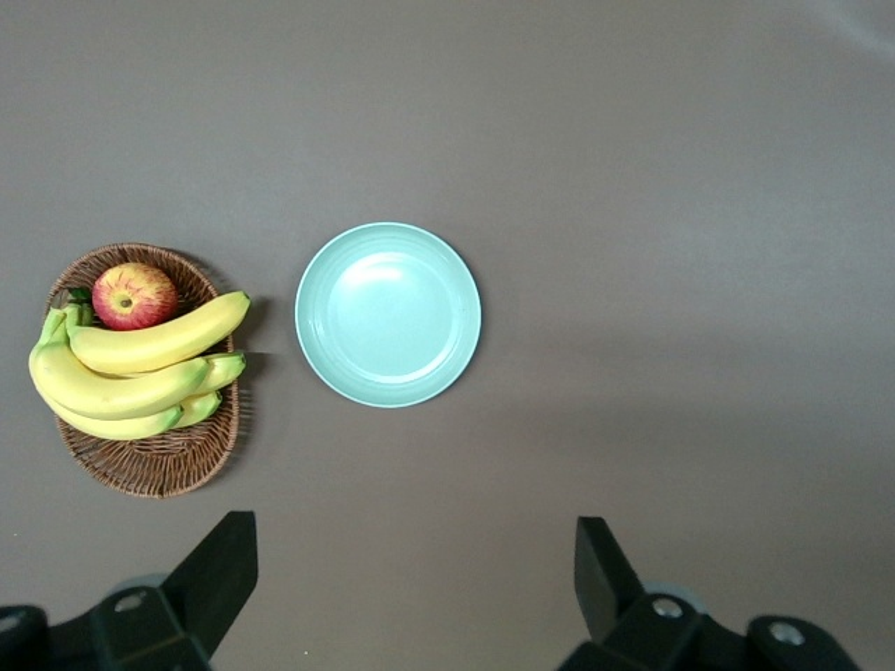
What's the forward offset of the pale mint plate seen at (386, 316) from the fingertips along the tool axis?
439 millimeters
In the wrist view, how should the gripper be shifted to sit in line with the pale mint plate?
left by 62 millimeters, up by 51 millimeters
